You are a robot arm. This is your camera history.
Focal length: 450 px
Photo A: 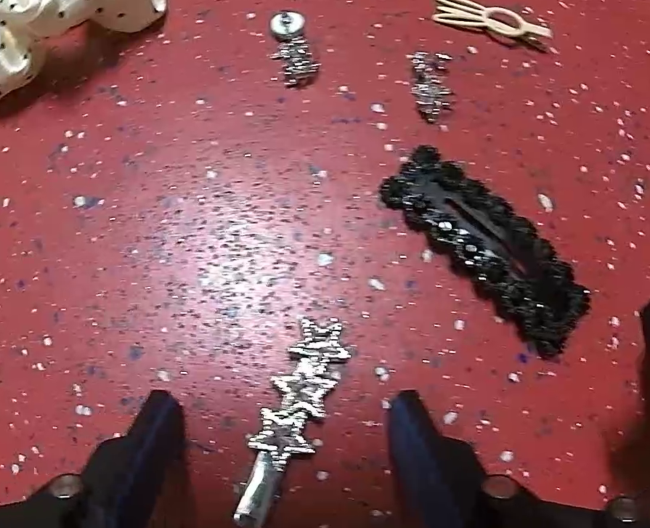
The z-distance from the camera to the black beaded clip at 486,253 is 133 mm.
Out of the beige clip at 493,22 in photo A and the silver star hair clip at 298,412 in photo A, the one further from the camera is the beige clip.
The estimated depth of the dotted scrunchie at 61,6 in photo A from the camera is 117 mm.
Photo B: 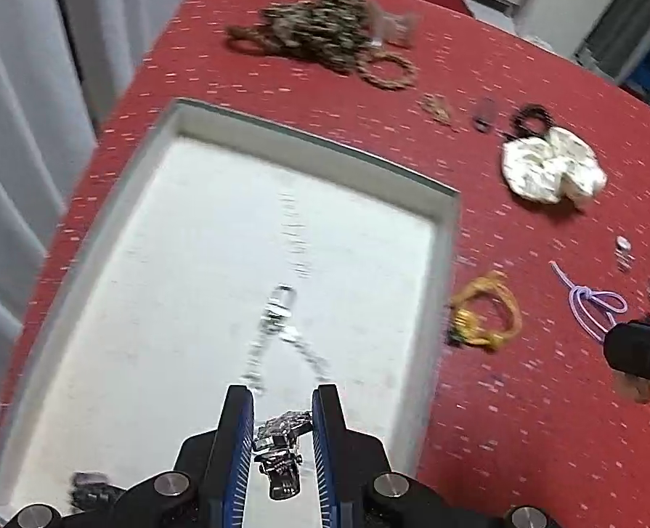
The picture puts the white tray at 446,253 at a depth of 282 mm.
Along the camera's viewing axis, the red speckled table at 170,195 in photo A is 139 mm out.
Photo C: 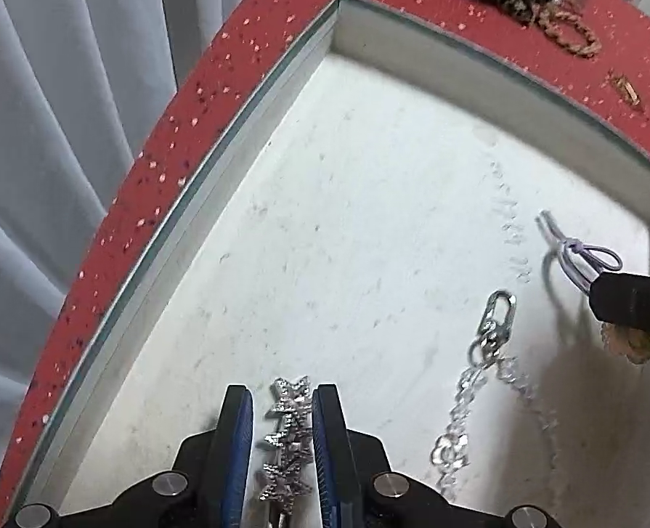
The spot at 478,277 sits 171 mm from the camera.
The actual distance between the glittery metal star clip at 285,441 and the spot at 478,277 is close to 97 mm.
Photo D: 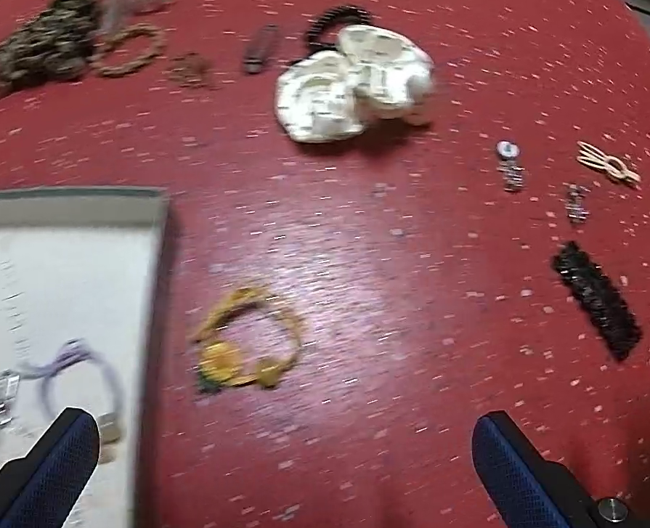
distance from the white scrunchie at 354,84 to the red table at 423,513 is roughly 229 mm
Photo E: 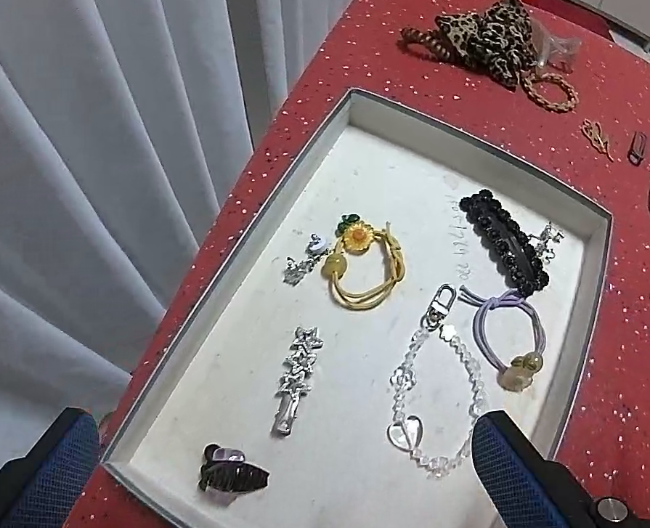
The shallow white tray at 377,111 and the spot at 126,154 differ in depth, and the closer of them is the shallow white tray at 377,111.
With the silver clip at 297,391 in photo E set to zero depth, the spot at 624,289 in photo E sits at 40 mm.
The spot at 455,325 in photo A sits 134 mm from the camera.
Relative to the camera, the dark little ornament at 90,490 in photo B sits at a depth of 190 mm.
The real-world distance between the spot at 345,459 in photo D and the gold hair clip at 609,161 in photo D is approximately 281 mm.
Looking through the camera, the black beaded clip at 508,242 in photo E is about 282 mm away.
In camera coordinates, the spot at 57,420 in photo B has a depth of 213 mm.
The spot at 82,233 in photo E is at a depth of 376 mm.
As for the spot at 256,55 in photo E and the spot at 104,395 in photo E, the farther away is the spot at 256,55 in photo E.
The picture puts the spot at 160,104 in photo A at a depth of 149 mm.
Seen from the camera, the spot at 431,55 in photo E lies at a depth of 378 mm.
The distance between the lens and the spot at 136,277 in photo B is 259 mm.
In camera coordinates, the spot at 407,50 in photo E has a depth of 379 mm.
